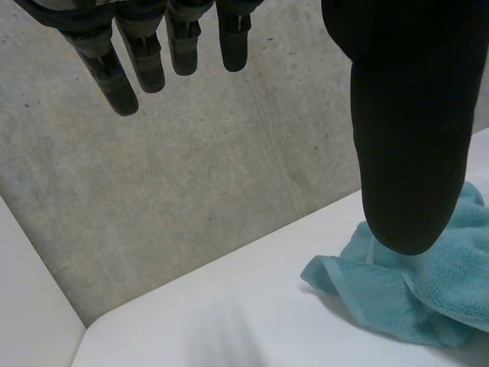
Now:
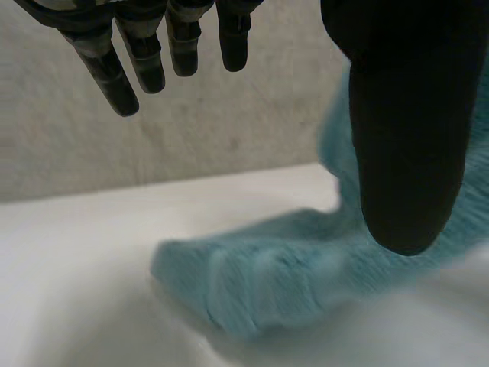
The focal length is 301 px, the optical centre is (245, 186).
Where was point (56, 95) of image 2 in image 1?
[230, 175]
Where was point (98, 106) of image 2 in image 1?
[257, 172]
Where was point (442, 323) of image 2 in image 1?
out of view
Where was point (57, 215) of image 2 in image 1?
[261, 261]
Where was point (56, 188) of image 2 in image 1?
[245, 238]
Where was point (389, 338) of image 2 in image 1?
out of view
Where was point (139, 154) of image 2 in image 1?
[292, 196]
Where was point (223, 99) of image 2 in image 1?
[344, 128]
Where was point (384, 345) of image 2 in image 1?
out of view
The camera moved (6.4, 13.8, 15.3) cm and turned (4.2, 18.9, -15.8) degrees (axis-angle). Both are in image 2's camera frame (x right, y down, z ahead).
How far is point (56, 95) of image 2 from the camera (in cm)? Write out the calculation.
In image 1: (230, 175)
Lens distortion: small
Without the rotation = (230, 175) rotated by (-4.2, -18.9, 15.8) degrees = (127, 179)
Parallax in y = 179 - 95 = 84 px
Pixels from centre = 179 - 186 = -7 px
Depth = (focal length · move down - pixels from centre · move ahead) / parallax = (301 · 13.8 - (-7) · 15.3) / 84 = (4153.8 - (-107.1)) / 84 = 4260.9 / 84 = 50.7 cm
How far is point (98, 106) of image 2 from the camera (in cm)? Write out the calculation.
In image 1: (257, 172)
Lens distortion: small
Without the rotation = (257, 172) rotated by (-4.2, -18.9, 15.8) degrees = (157, 184)
Parallax in y = 184 - 106 = 78 px
Pixels from centre = 184 - 186 = -2 px
Depth = (focal length · move down - pixels from centre · move ahead) / parallax = (301 · 13.8 - (-2) · 15.3) / 78 = (4153.8 - (-30.6)) / 78 = 4184.4 / 78 = 53.6 cm
